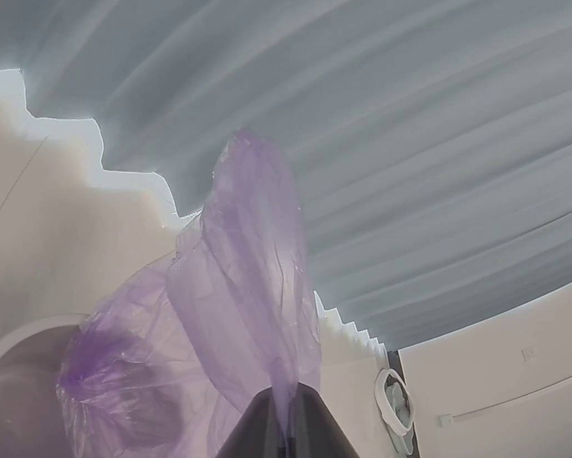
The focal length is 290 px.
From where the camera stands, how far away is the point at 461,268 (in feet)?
3.480

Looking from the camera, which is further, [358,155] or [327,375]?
[327,375]

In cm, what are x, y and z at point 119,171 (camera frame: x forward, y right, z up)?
(57.7, -36.8, 12.9)

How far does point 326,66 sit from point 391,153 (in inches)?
10.06

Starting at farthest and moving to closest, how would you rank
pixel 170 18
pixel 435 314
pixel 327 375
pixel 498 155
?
pixel 435 314
pixel 327 375
pixel 498 155
pixel 170 18

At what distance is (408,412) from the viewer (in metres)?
1.559

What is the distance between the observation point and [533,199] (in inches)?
30.67

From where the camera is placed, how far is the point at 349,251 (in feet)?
3.255

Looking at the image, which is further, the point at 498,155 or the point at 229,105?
the point at 498,155

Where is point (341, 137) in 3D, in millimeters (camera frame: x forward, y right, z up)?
(658, 131, 216)

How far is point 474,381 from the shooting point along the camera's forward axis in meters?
1.526

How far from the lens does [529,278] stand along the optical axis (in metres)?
1.256

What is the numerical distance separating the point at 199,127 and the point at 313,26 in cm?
30.5

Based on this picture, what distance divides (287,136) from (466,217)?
26.77 inches

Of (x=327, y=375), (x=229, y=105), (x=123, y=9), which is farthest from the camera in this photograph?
(x=327, y=375)

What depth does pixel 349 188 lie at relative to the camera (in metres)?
0.698

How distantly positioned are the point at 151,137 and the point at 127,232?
0.211 meters

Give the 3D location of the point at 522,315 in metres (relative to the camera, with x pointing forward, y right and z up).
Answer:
(1.526, 1.575, -0.555)

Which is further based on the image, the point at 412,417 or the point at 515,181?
the point at 412,417

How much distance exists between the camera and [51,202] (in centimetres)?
44.0

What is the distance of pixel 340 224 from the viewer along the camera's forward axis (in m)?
0.851

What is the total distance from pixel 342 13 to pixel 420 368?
2.069 m

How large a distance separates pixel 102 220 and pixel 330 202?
1.732ft
